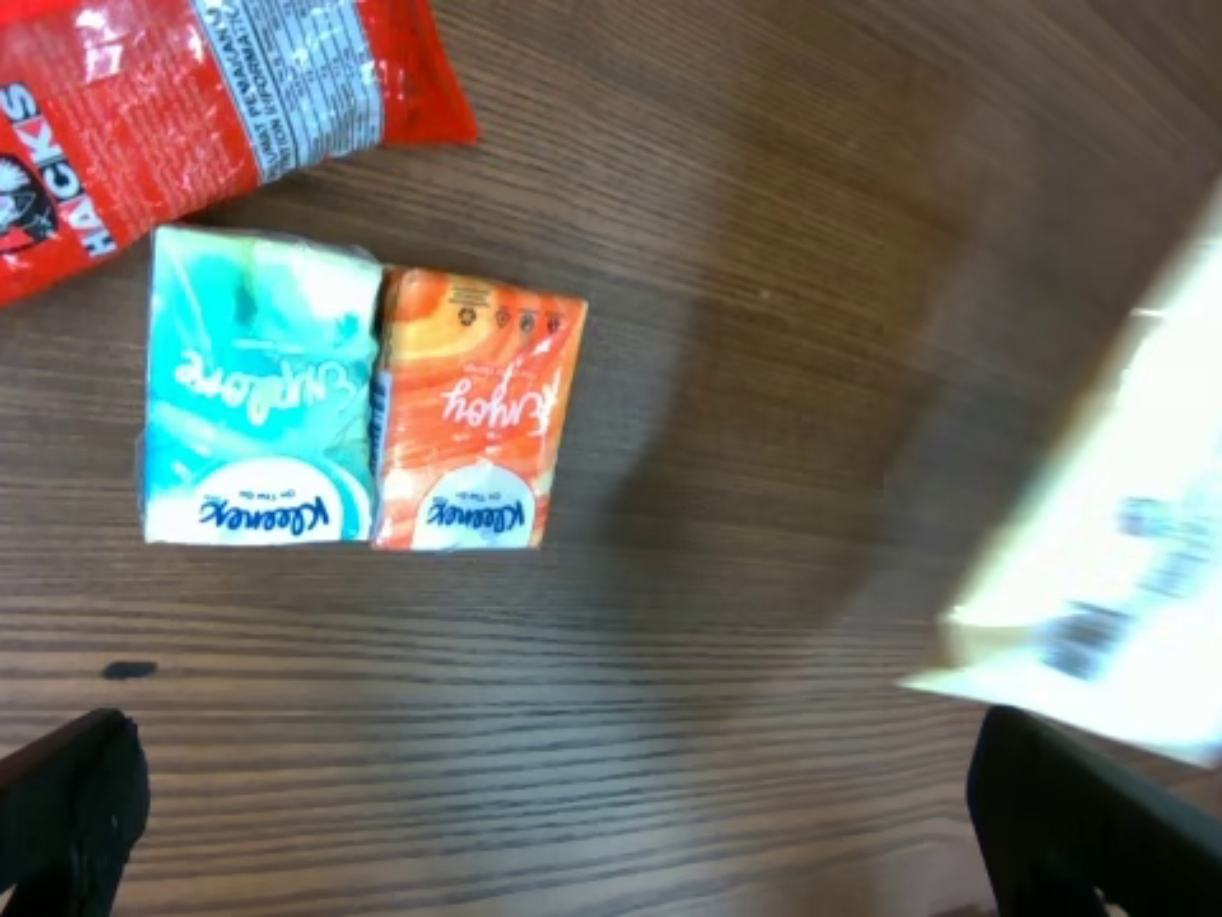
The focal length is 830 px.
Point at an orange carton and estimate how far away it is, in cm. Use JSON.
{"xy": [482, 340], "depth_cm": 21.4}
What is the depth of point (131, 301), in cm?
19.7
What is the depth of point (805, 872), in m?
0.427
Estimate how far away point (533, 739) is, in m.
0.305
